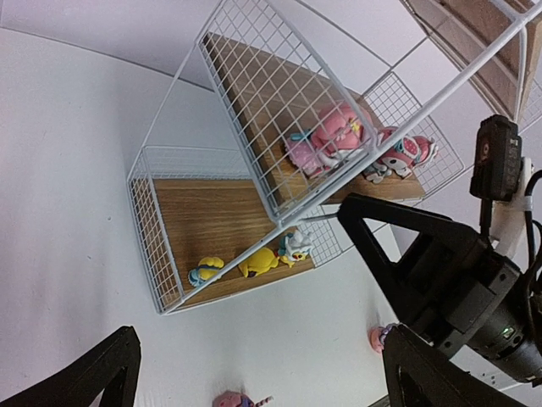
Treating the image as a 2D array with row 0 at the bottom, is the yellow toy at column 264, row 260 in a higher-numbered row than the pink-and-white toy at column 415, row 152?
no
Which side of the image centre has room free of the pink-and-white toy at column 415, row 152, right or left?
left
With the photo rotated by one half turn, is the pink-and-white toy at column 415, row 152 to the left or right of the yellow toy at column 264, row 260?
left
